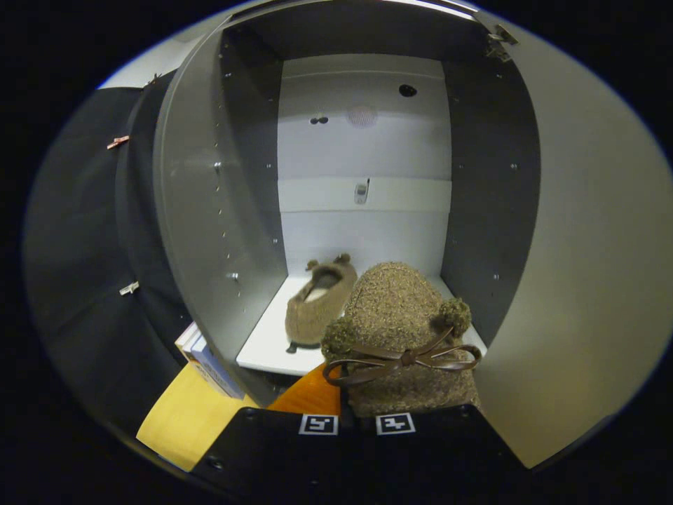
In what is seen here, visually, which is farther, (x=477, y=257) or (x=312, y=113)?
(x=312, y=113)

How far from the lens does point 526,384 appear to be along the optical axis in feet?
0.43

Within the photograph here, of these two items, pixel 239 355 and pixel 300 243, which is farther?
pixel 300 243

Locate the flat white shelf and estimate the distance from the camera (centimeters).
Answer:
(261, 348), 28.2 centimeters

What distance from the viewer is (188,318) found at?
791mm

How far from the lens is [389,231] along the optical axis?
0.45 m

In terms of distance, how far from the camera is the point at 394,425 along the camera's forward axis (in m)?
0.06

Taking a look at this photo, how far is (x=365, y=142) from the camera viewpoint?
0.38 metres

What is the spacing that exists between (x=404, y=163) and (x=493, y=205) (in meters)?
0.20

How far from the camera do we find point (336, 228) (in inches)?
18.02

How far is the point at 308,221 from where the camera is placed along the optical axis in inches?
18.06

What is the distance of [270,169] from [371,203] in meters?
0.21

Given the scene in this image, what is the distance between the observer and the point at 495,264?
24.1 centimetres

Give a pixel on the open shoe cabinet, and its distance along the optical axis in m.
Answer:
(499, 196), 0.224 m

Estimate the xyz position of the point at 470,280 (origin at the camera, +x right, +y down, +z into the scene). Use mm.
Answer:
(209, 48, 314)

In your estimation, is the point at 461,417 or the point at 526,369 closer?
the point at 461,417

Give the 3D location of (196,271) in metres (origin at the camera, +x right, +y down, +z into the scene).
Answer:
(-0.155, 0.021, 0.219)

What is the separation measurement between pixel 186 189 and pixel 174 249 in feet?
0.24

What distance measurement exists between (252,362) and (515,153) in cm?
43.1

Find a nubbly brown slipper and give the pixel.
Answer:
(403,330)
